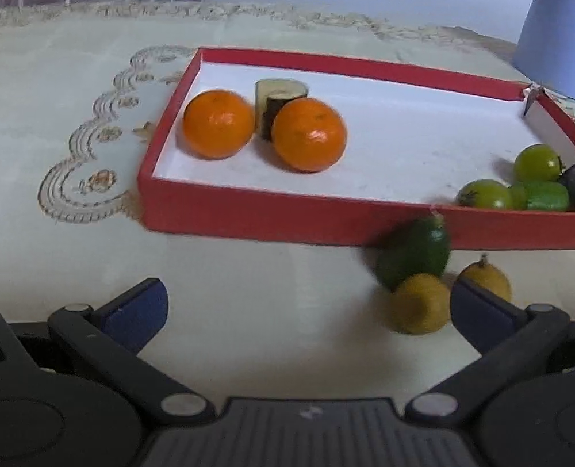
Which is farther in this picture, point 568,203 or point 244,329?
point 568,203

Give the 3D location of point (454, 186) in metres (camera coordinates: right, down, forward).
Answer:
(0.112, -0.030, 0.271)

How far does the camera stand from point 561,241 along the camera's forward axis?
0.737 feet

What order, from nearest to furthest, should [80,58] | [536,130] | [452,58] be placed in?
[536,130], [80,58], [452,58]

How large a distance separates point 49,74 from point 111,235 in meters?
0.246

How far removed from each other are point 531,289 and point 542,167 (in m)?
0.102

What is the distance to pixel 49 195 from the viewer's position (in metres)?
0.224

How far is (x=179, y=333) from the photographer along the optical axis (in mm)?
172

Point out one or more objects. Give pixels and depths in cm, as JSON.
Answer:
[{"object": "red tray", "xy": [264, 218], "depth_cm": 20.4}, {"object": "dark green fruit", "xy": [412, 252], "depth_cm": 18.8}]

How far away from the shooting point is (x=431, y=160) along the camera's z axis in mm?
292

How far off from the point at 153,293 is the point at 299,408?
8.2 centimetres

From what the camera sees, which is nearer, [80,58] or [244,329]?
[244,329]

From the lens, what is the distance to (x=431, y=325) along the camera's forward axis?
0.570ft

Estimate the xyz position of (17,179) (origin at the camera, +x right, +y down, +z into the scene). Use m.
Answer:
(-0.170, -0.028, 0.230)

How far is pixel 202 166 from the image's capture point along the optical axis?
0.257 meters

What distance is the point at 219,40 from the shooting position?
1.448 feet

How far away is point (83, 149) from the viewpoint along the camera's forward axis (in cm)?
26.1

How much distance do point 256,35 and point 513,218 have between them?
0.379m
